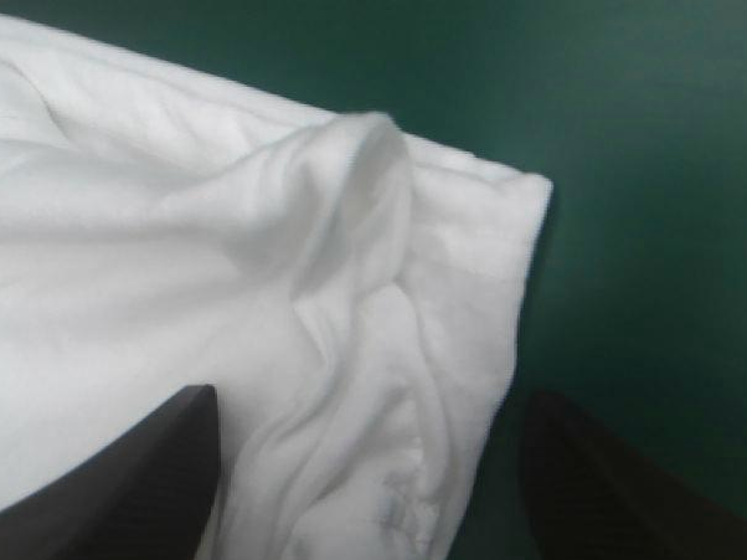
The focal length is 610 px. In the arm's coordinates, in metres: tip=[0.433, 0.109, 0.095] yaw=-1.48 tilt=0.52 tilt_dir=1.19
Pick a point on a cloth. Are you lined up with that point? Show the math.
Cloth: at (183, 226)
Where the gripper would land: (371, 430)
Error right in the image ~ -0.040 m
Error up in the image ~ 0.040 m
Image right, in the arm's axes = (cos(yaw), sin(yaw)) = (cos(-1.48), sin(-1.48)) = (0.091, -0.996)
Image up, in the arm's axes = (-sin(yaw), cos(yaw)) = (0.996, 0.091)
Move = error right * image right + error up * image up = -0.040 * (0.091, -0.996) + 0.040 * (0.996, 0.091) = (0.036, 0.043) m
Target = tip + move = (0.433, 0.109) + (0.036, 0.043) = (0.469, 0.152) m
Distance to move = sqrt(0.036**2 + 0.043**2) = 0.056 m
Lined up (within 0.02 m)? 0.056 >= 0.02, so no
